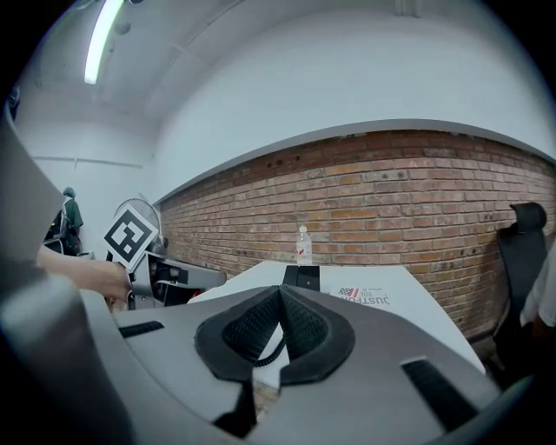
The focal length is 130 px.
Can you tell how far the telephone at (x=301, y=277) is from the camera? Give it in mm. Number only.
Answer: 407
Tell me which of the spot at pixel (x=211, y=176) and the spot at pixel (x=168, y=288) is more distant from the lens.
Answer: spot at pixel (x=211, y=176)
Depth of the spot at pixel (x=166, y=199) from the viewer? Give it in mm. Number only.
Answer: 1737
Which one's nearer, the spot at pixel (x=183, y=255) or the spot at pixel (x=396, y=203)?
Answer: spot at pixel (x=396, y=203)
